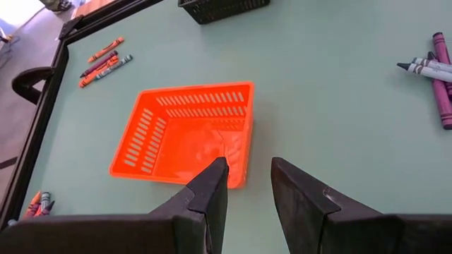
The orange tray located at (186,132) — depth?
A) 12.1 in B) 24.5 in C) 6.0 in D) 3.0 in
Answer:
A) 12.1 in
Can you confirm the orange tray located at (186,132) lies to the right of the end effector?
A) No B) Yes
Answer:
A) No
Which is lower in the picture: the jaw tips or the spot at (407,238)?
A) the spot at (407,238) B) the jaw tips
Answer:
A) the spot at (407,238)
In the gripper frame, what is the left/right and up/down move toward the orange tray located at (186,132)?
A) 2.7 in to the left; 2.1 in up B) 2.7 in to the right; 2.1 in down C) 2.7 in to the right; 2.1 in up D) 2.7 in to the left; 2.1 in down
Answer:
D) 2.7 in to the left; 2.1 in down
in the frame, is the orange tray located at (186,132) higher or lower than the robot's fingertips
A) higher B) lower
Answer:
A) higher
